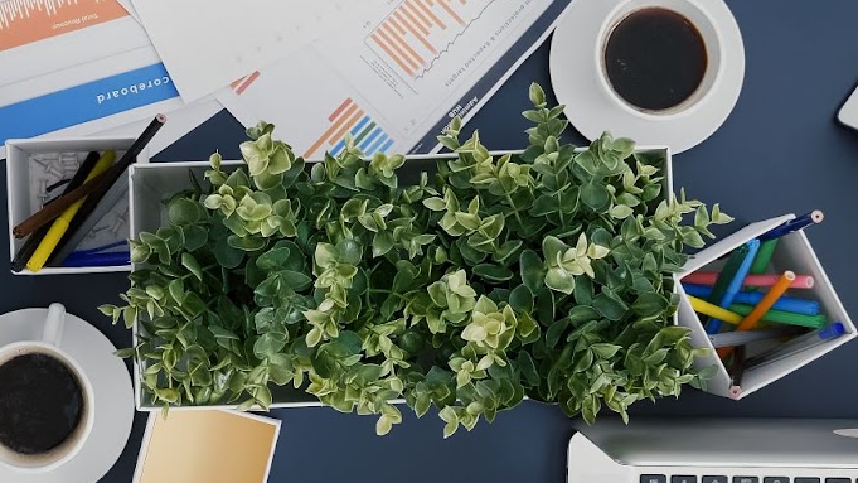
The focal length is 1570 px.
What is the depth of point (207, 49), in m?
1.036
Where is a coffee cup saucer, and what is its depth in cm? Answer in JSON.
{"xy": [102, 402], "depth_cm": 100.2}
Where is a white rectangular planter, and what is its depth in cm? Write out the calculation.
Position in the image: (180, 179)
Edges: (132, 240), (668, 159)
Apparent size = sqrt((668 - 132)^2 + (240 - 159)^2) = 542 px
Actual size ≈ 33.2 cm
Depth = focal length * actual size / apparent size = 1570 * 33.2 / 542 = 96.2 cm
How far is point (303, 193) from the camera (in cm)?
85.3
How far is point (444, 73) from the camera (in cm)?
103.6
